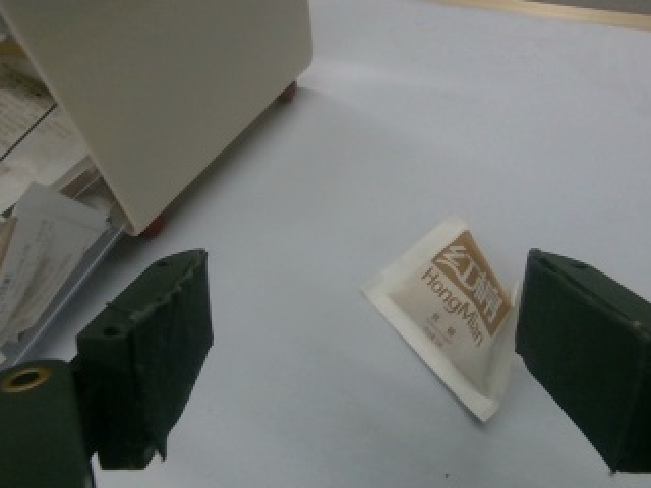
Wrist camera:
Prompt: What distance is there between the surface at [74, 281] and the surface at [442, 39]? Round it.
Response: 28cm

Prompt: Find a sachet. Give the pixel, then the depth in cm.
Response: [446, 306], 16cm

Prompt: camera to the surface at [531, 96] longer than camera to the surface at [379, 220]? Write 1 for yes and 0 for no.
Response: 1

